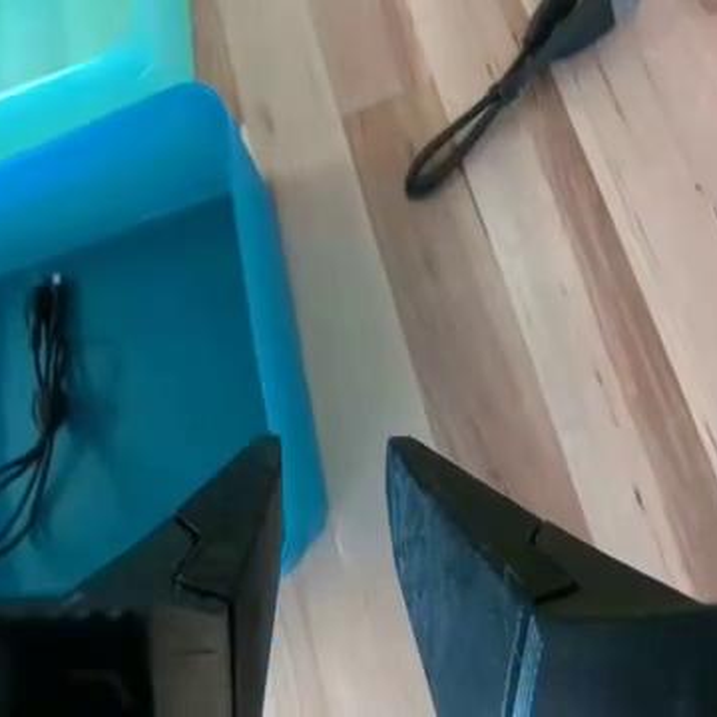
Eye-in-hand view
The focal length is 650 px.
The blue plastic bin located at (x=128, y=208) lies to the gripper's left.
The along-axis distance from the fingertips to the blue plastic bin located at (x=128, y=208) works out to 8.9in.
